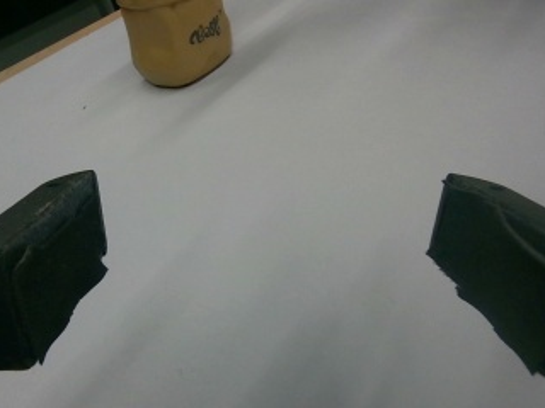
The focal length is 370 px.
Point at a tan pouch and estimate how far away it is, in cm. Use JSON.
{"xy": [177, 29], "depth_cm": 26.2}
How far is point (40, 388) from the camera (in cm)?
14.3
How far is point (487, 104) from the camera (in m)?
0.213
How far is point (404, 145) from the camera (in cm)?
20.2
